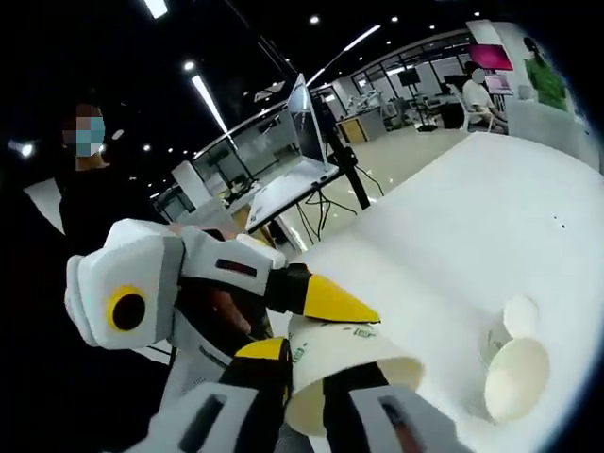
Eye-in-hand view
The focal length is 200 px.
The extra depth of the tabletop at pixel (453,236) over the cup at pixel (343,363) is twenty-four centimetres.
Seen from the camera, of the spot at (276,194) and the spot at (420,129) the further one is the spot at (420,129).
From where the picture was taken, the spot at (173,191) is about four hundred sixty-three centimetres away.
